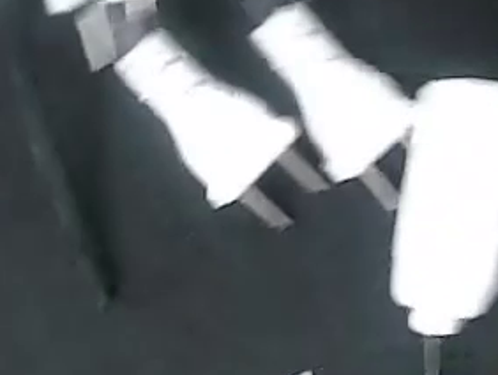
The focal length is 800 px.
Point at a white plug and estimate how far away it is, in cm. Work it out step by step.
Pixel: (479, 133)
Opposite edges: (438, 334), (489, 82)
Apparent size = sqrt((489 - 438)**2 + (334 - 82)**2) = 257 px
True size ~ 6.0 cm
Distance from the camera = focal length * true size / apparent size = 800 * 6.0 / 257 = 18.7 cm
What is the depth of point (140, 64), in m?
0.184
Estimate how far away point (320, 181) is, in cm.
20.0
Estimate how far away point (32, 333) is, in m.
0.210
